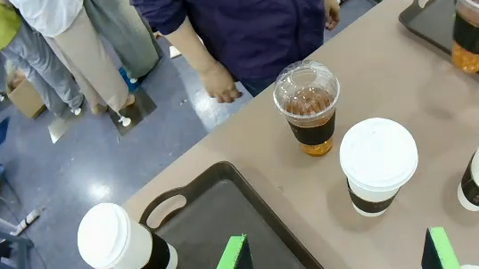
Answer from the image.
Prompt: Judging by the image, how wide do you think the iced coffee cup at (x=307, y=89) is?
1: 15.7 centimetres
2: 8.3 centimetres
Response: 2

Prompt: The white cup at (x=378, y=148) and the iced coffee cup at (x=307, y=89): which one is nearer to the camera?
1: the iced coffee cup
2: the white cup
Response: 2

